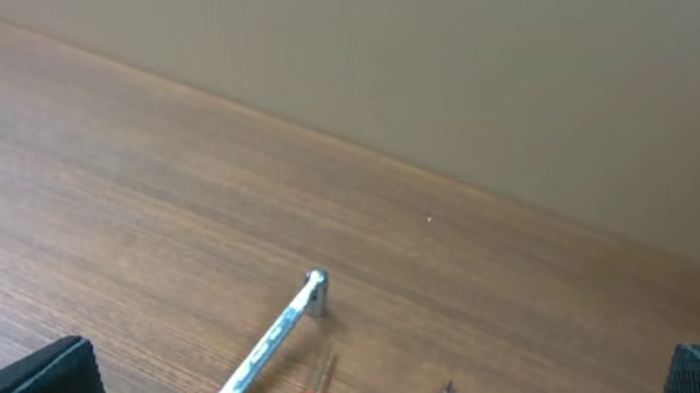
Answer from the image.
| the spot at (431,52) distance from lens | 0.594 meters |
| real distance the plain tan wall at (533,15) to the spot at (593,370) | 0.328 meters |
| distance the spot at (611,97) to the wrench at (262,352) | 0.419 meters |
| depth reading for the wrench at (262,352) | 0.337 meters |
| viewer distance to the spot at (385,43) | 0.605 meters |
